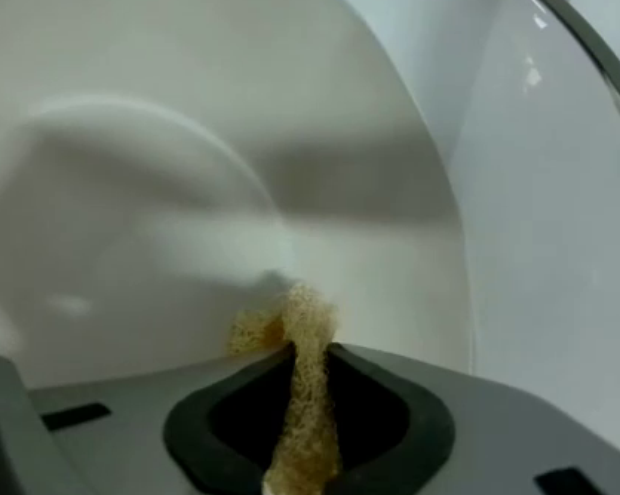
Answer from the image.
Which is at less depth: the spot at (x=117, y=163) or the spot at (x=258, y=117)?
spot at (x=117, y=163)
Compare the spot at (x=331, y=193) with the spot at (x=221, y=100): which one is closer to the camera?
spot at (x=221, y=100)
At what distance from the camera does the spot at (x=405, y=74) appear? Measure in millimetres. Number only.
104
